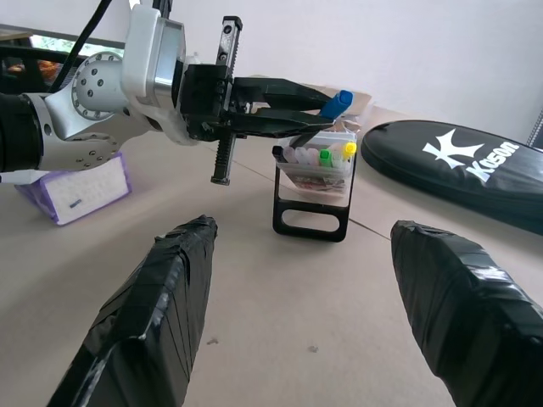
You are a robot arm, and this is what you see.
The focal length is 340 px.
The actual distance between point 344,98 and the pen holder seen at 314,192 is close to 138 mm.
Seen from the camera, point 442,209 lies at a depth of 392 mm.
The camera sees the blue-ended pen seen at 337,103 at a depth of 246 mm.
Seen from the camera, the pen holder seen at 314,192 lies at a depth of 366 mm.
